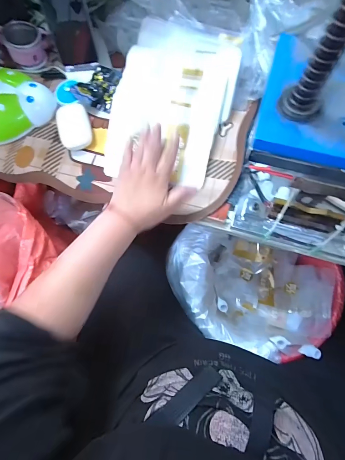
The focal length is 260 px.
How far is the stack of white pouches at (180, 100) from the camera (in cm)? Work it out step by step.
Opposite edges: (158, 18), (112, 178)
Actual size: about 29.6 cm
Size in pixels = sqrt((158 - 112)^2 + (178 - 18)^2) = 166 px
Depth = focal length * actual size / size in pixels = 260 * 29.6 / 166 = 46.4 cm
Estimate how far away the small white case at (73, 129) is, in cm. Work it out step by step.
Opposite edges: (74, 102), (74, 150)
Actual size: about 8.9 cm
Size in pixels = 150 - 102 = 48 px
Depth = focal length * actual size / size in pixels = 260 * 8.9 / 48 = 48.2 cm
